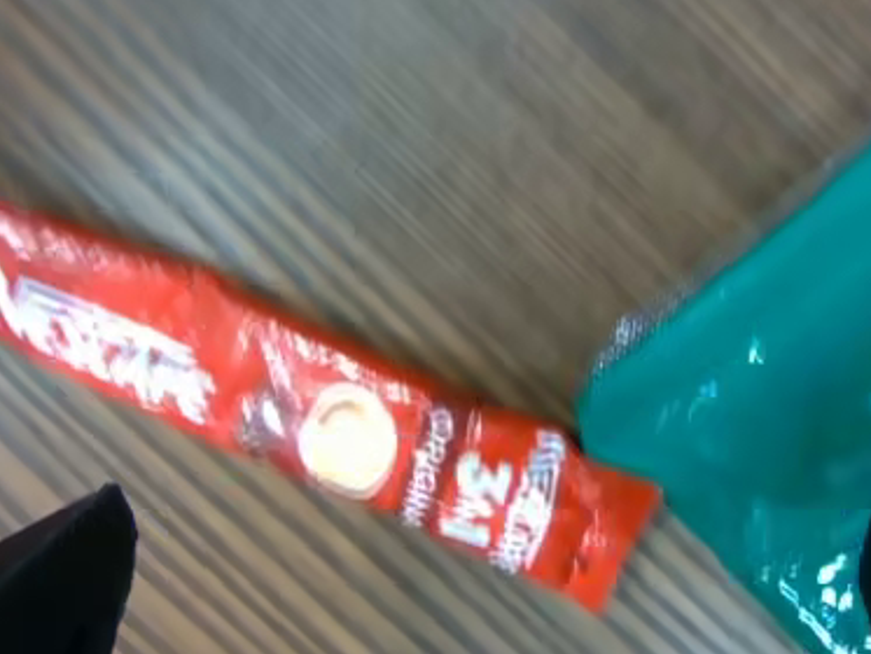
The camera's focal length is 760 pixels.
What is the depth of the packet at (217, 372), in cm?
14.5
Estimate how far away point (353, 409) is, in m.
0.129
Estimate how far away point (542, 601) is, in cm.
14.3
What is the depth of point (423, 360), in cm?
13.5
